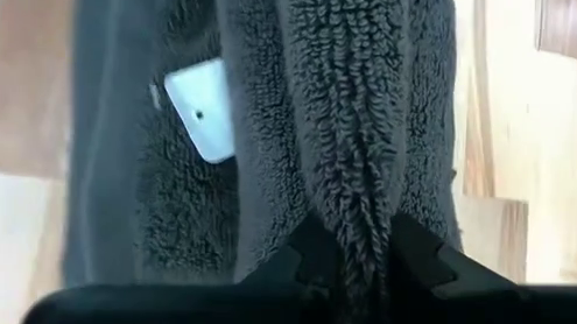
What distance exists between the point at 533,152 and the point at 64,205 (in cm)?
23.6

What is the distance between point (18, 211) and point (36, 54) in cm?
6.0

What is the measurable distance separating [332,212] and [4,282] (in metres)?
0.133

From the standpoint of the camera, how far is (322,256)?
68 millimetres

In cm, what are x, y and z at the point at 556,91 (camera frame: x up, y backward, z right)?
(4.3, -21.5, 16.4)

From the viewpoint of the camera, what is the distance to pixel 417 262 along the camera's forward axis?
66 mm

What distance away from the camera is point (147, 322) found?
36 millimetres

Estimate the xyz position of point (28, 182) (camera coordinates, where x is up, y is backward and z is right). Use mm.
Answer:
(-7, -148, -96)

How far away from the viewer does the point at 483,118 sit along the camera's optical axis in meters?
0.200

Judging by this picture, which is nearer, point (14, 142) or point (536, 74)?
point (14, 142)

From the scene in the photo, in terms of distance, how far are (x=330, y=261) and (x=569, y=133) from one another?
225 millimetres

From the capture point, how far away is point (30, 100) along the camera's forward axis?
0.490 feet

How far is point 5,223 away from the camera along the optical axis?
14.6 centimetres

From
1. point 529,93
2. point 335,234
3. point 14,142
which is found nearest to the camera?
point 335,234

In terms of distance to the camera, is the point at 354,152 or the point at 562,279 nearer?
the point at 354,152

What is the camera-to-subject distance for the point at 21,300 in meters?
0.146

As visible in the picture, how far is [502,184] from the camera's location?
0.202 m

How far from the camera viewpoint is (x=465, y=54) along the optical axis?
0.654 feet

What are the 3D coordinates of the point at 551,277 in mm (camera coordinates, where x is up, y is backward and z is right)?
(-68, -208, 153)

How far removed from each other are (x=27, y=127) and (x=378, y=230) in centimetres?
13.9

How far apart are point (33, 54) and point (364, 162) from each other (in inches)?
5.48

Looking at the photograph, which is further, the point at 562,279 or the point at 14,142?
the point at 562,279

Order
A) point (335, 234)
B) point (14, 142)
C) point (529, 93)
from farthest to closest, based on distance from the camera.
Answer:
point (529, 93)
point (14, 142)
point (335, 234)
